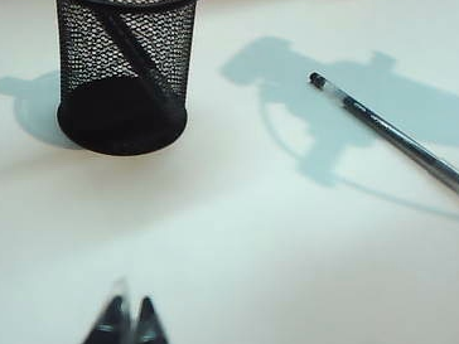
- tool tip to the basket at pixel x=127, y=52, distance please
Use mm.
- around 220 mm
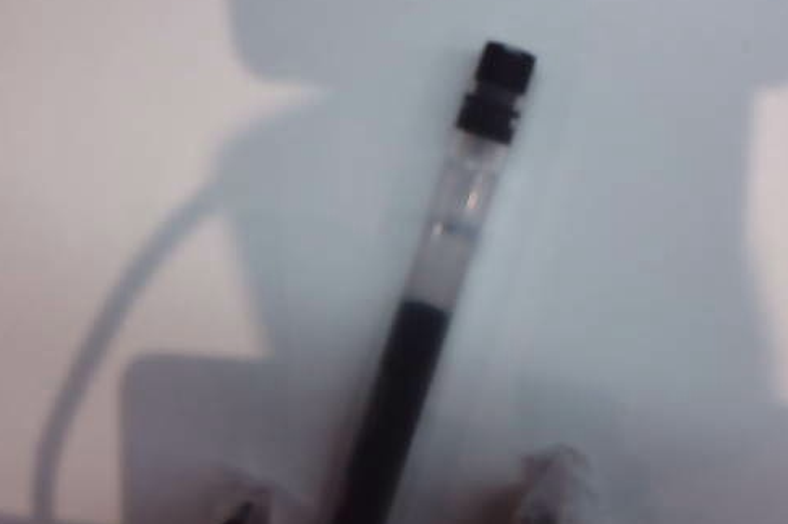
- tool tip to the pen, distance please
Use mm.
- around 24 mm
